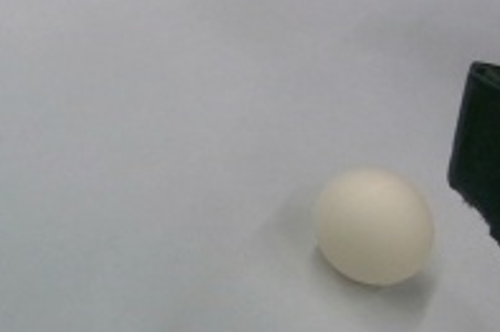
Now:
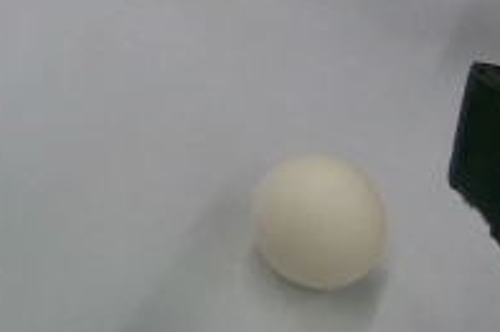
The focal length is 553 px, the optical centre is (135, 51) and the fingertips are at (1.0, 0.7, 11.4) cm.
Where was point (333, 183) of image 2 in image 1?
[385, 192]
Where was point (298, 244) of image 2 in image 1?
[356, 242]
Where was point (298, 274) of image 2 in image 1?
[355, 272]
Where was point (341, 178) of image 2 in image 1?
[392, 189]
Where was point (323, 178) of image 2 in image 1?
[376, 188]
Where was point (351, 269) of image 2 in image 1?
[403, 268]
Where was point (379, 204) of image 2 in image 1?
[427, 211]
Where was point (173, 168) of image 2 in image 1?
[240, 180]
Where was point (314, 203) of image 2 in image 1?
[369, 207]
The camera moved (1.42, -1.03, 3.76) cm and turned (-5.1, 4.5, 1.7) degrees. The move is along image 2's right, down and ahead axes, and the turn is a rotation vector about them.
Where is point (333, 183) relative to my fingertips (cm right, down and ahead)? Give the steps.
Same point in image 1: (385, 192)
Lens distortion: small
Corrected for the turn = (385, 192) rotated by (5.1, -4.5, -1.7) degrees = (334, 131)
Shift in y = 131 - 183 = -52 px
Pixels from centre = 131 - 51 = 80 px
Depth = (focal length * move down - pixels from centre * move ahead) / shift = (553 * (-1.03) - 80 * 3.76) / (-52) = (-569.59 - 300.8) / (-52) = -870.39 / (-52) = 16.7 cm
Right of the camera = (x - centre x) * depth / focal length = (333 - 135) * 16.7 / 553 = 6.0 cm
Down from the camera = (y - centre y) * depth / focal length = (183 - 51) * 16.7 / 553 = 4.0 cm
From the fingertips = (right, down, depth) - fingertips = (6.0, 4.0, 16.7) - (1.0, 0.7, 11.4) = (5.0, 3.3, 5.3) cm
Between the fingers? no
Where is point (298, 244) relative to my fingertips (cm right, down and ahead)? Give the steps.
Same point in image 1: (356, 242)
Lens distortion: small
Corrected for the turn = (356, 242) rotated by (5.1, -4.5, -1.7) degrees = (307, 178)
Shift in y = 178 - 244 = -66 px
Pixels from centre = 178 - 51 = 127 px
Depth = (focal length * move down - pixels from centre * move ahead) / shift = (553 * (-1.03) - 127 * 3.76) / (-66) = (-569.59 - 477.52) / (-66) = -1047.11 / (-66) = 15.9 cm
Right of the camera = (x - centre x) * depth / focal length = (298 - 135) * 15.9 / 553 = 4.7 cm
Down from the camera = (y - centre y) * depth / focal length = (244 - 51) * 15.9 / 553 = 5.5 cm
From the fingertips = (right, down, depth) - fingertips = (4.7, 5.5, 15.9) - (1.0, 0.7, 11.4) = (3.7, 4.8, 4.5) cm
Between the fingers? no
